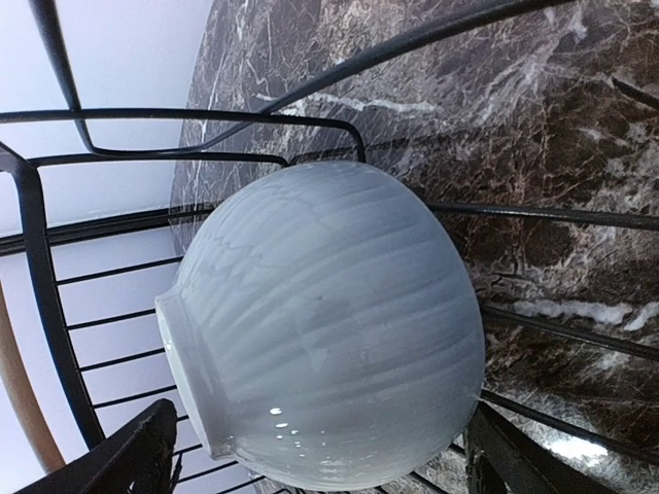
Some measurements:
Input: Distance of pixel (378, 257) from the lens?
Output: ~3.1 in.
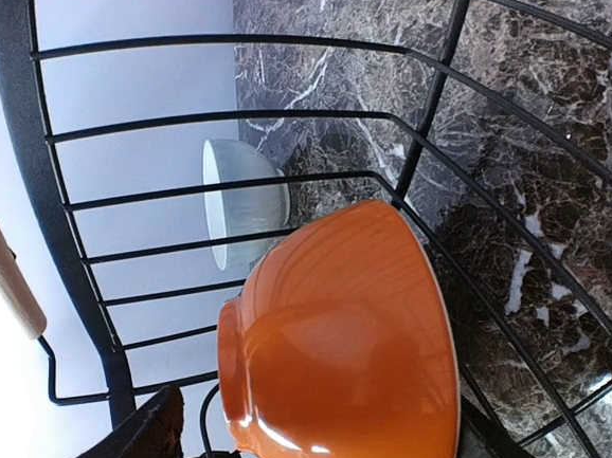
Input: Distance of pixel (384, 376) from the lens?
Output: ~2.9 in.
